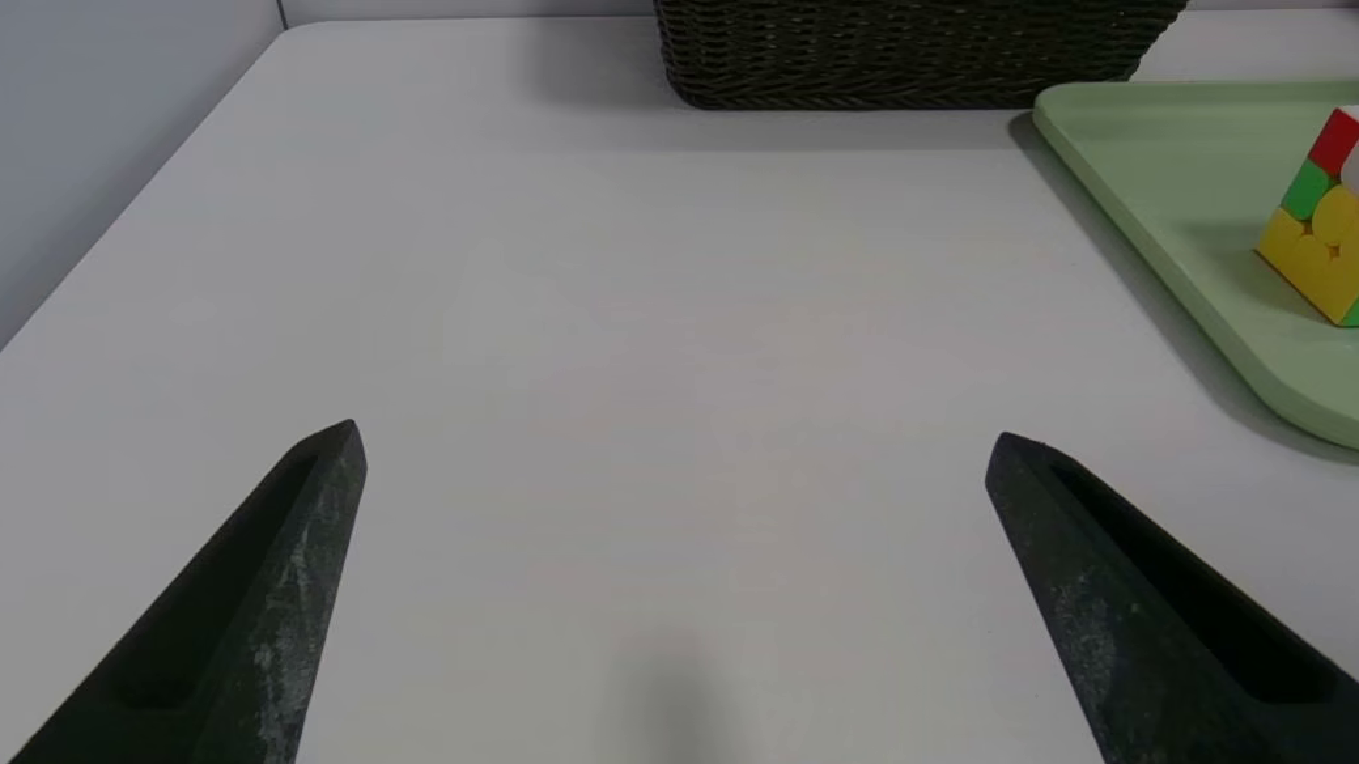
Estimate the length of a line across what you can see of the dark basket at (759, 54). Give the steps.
Physical size ≈ 23.5 cm
Edge pixels: (663, 54), (1143, 54)
Size in pixels = 1143 - 663 = 480 px
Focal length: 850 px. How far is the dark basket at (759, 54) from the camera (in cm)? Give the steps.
Distance from the camera = focal length × physical size / size in pixels = 850 × 23.5 / 480 = 41.6 cm
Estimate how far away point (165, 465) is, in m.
0.256
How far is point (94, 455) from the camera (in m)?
0.260
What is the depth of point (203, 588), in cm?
8.6
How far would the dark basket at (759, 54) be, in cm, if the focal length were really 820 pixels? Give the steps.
Distance from the camera = focal length × physical size / size in pixels = 820 × 23.5 / 480 = 40.1 cm
